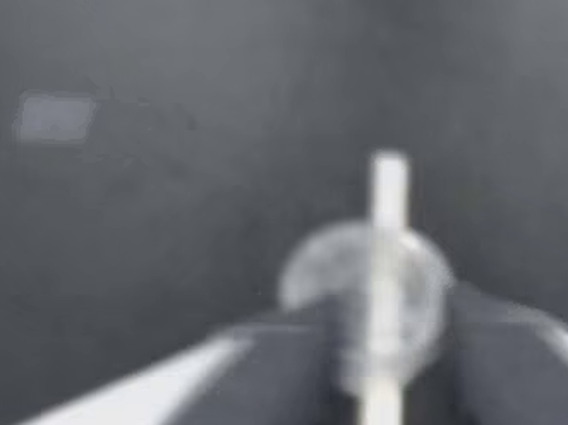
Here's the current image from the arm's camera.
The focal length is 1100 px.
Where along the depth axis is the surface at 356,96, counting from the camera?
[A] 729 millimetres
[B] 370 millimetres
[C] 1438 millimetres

B

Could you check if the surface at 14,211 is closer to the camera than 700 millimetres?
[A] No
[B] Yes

B

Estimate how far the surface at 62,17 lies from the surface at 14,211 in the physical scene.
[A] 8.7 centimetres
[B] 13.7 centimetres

A

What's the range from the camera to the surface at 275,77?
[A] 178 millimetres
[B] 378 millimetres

B

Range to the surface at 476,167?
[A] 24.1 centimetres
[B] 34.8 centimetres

B

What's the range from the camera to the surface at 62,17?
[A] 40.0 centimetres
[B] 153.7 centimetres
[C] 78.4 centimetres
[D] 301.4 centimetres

A

